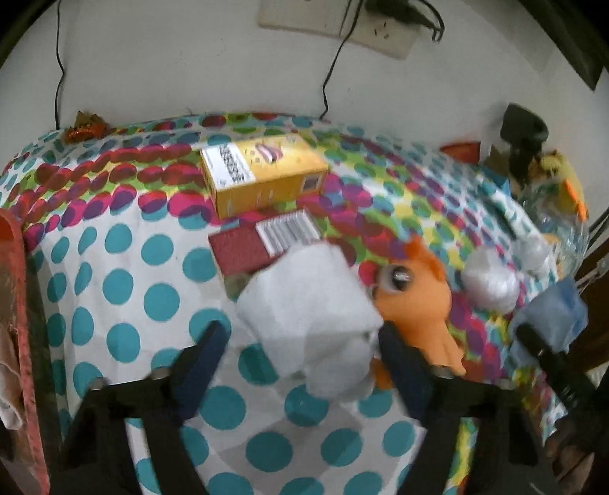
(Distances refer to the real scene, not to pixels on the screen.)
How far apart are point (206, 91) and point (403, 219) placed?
0.26 meters

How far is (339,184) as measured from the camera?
0.694 ft

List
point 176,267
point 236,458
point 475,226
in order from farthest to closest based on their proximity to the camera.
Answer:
point 475,226
point 176,267
point 236,458

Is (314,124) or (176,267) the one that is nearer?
(176,267)

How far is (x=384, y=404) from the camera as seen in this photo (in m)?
0.12

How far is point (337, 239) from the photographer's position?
0.578ft

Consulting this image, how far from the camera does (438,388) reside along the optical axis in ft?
0.19

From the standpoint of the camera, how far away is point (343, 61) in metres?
0.21

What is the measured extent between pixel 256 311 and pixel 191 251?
72mm

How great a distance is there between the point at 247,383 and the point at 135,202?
0.506ft

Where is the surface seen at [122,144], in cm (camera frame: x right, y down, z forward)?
(-19.9, -11.7, 18.9)

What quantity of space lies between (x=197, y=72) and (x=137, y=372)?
0.937 feet

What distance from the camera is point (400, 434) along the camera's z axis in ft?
0.34

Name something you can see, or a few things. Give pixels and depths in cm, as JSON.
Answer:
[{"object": "orange toy", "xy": [420, 304], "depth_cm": 10.7}, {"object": "white wad", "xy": [311, 319], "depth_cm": 9.3}, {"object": "tabletop", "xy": [121, 276], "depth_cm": 12.2}]

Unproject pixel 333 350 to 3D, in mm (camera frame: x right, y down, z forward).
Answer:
(11, 41, 89)

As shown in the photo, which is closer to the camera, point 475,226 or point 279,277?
point 279,277

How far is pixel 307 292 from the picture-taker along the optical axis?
0.10 metres

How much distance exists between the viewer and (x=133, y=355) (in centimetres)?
10.0
